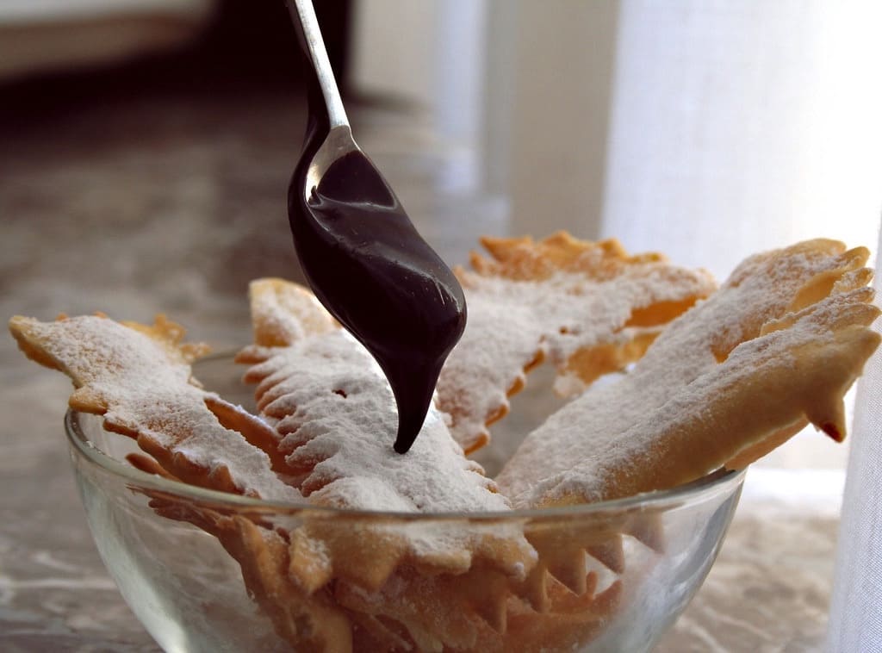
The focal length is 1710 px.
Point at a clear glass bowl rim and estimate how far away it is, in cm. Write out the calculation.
Pixel: (297, 509)
Edge pixels: (75, 450), (736, 482)
Apparent size = √((736 − 75)² + (482 − 450)²) = 662 px
Physical size ≈ 14.4 cm
Depth = focal length × physical size ÷ apparent size = 1710 × 14.4 ÷ 662 = 37.2 cm
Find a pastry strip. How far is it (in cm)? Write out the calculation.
Pixel: (554, 320)
Edge pixels: (440, 377), (704, 272)
Apparent size = √((704 − 440)² + (377 − 272)²) = 284 px
Physical size ≈ 8.4 cm
Depth = focal length × physical size ÷ apparent size = 1710 × 8.4 ÷ 284 = 50.6 cm
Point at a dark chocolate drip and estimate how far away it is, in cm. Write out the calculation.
Pixel: (375, 275)
Edge pixels: (313, 89), (424, 420)
Apparent size = √((424 − 313)² + (420 − 89)²) = 349 px
Physical size ≈ 8.5 cm
Depth = focal length × physical size ÷ apparent size = 1710 × 8.5 ÷ 349 = 41.6 cm
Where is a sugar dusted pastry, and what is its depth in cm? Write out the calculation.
Pixel: (364, 461)
Edge pixels: (253, 291), (512, 575)
Apparent size = √((512 − 253)² + (575 − 291)²) = 384 px
Physical size ≈ 9.0 cm
Depth = focal length × physical size ÷ apparent size = 1710 × 9.0 ÷ 384 = 40.1 cm
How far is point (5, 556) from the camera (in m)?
0.530
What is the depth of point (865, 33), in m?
0.552
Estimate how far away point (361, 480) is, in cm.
38.6
